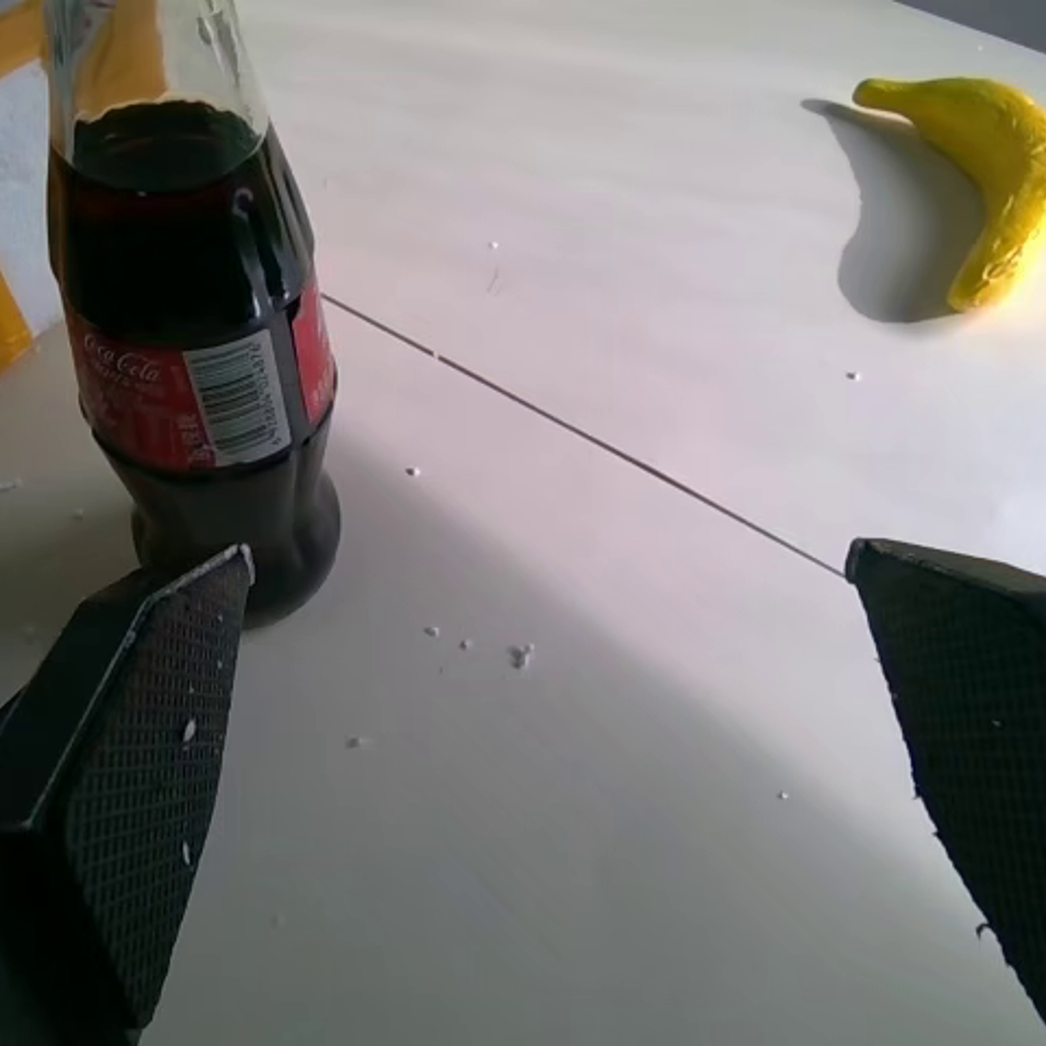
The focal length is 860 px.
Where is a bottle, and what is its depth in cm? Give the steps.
Pixel: (181, 245)
Endpoints: (68, 327), (318, 284)
Size in the image = √((318 - 68)² + (327 - 284)²) = 254 px
Actual size ≈ 4.7 cm
Distance = focal length · actual size / size in the image = 860 · 4.7 / 254 = 15.9 cm
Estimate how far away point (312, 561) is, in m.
0.230
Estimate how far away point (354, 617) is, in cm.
23.1
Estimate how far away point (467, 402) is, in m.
0.281
